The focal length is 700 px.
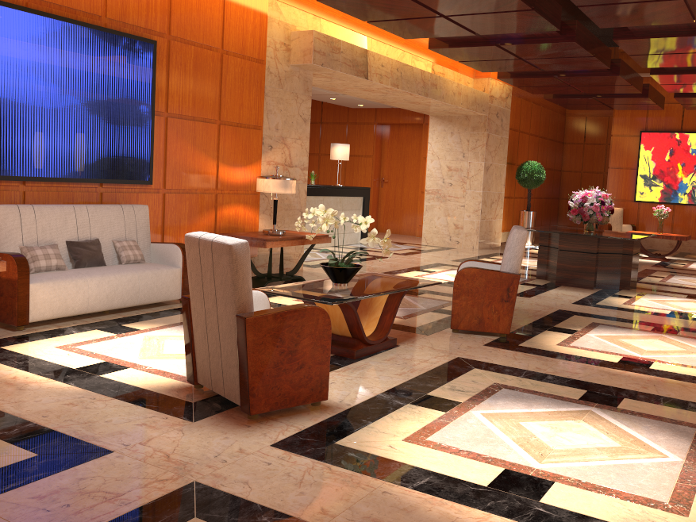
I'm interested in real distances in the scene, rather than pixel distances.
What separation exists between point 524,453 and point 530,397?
38.2 inches

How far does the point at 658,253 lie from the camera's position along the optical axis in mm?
15904

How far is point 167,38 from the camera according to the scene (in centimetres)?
731

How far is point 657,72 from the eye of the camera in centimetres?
1127

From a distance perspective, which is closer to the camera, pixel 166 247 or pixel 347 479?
pixel 347 479

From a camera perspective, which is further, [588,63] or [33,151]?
[588,63]

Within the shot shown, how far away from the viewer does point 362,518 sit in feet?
9.08

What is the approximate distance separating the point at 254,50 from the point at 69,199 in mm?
3083

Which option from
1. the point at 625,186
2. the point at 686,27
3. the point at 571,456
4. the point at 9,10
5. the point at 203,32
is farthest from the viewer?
the point at 625,186

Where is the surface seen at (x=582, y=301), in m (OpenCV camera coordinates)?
(2.80, 0.49, 8.36)

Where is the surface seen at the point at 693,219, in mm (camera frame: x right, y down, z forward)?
(8204, -989, 16447)

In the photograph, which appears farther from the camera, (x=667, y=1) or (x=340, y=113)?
(x=340, y=113)

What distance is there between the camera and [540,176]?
15.9 metres

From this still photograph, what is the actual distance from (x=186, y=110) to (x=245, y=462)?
5218 millimetres

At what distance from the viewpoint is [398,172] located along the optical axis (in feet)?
56.3

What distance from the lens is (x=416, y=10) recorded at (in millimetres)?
8014

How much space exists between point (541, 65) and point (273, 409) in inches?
352

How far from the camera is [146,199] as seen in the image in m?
7.30

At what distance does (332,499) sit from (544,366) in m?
2.79

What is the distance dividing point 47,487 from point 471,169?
12.4 metres

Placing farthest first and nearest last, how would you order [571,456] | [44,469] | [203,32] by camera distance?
[203,32] > [571,456] > [44,469]

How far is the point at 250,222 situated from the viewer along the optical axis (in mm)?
8732

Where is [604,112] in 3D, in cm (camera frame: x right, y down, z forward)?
(721, -418, 1945)
